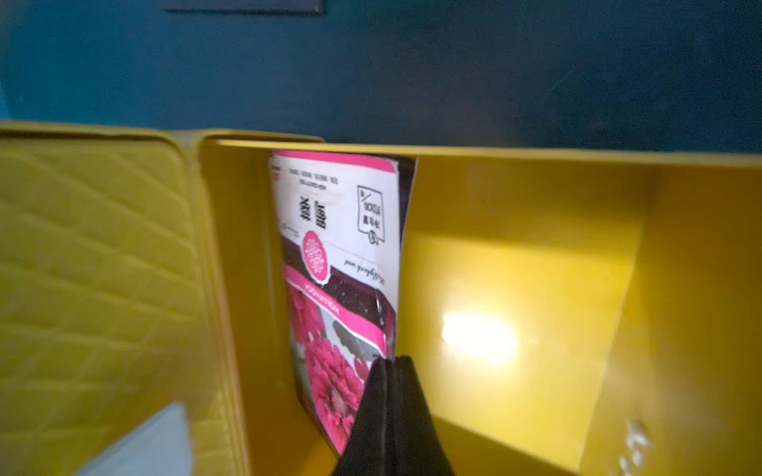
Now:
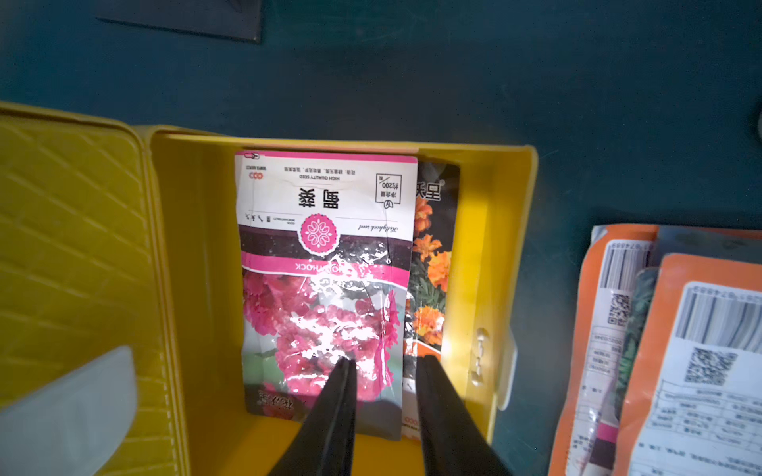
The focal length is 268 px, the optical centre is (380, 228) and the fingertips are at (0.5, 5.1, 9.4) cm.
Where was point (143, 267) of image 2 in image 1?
[195, 304]
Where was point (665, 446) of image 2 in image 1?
out of view
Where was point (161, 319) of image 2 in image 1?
[218, 357]
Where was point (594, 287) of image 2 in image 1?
out of view
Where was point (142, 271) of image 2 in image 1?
[194, 308]
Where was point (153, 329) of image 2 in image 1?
[209, 370]
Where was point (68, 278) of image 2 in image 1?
[110, 329]
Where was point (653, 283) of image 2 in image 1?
out of view
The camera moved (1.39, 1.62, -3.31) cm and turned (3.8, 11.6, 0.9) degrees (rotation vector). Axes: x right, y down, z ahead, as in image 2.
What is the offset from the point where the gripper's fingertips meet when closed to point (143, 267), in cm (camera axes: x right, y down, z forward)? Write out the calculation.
Match in image 1: (195, 304)
Lens distortion: small
Without the rotation = (195, 304) rotated by (-3.8, -11.6, -0.9) degrees = (96, 344)
Disparity in y = 344 - 267 = 77 px
Pixels from centre = 344 - 228 = 116 px
Depth = (focal length * move down - pixels from centre * move ahead) / disparity = (268 * 1.62 - 116 * (-3.31)) / 77 = (434.16 - (-383.96)) / 77 = 818.12 / 77 = 10.6 cm
Right of the camera = (x - centre x) * depth / focal length = (143 - 380) * 10.6 / 268 = -9.4 cm
Down from the camera = (y - centre y) * depth / focal length = (267 - 228) * 10.6 / 268 = 1.5 cm
Offset = (right, down, depth) - fingertips = (-9.4, 1.5, 10.6) - (0.5, 5.1, 9.4) = (-9.9, -3.6, 1.2) cm
Is that point where the fingertips would close? no
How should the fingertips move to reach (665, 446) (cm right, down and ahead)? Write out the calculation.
Match in image 1: out of view, so can't triangulate
Depth by eye ≈ 13.1 cm
Right of the camera ≈ 14.0 cm
Down from the camera ≈ 10.0 cm
Offset = (right, down, depth) - fingertips = (14.0, 10.0, 13.1) - (0.5, 5.1, 9.4) = (13.5, 4.9, 3.7) cm
Is that point where the fingertips would close? no
